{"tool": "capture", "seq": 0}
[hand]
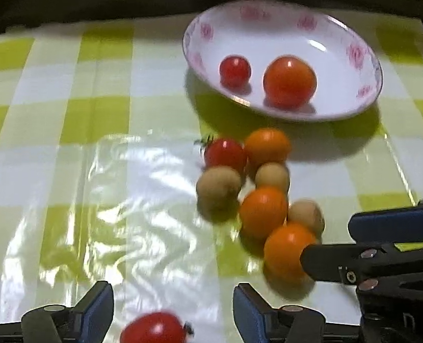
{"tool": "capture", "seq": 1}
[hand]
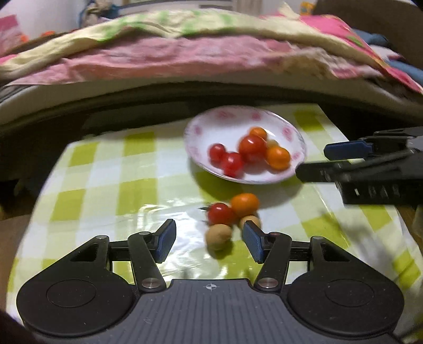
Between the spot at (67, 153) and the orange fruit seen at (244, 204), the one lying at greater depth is the spot at (67, 153).
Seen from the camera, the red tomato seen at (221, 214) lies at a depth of 203 mm.
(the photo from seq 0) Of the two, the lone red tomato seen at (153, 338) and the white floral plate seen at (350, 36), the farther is the white floral plate.
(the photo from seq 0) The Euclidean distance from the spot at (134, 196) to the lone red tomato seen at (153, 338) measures 105 mm.
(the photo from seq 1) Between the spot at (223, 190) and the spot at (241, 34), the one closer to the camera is the spot at (223, 190).
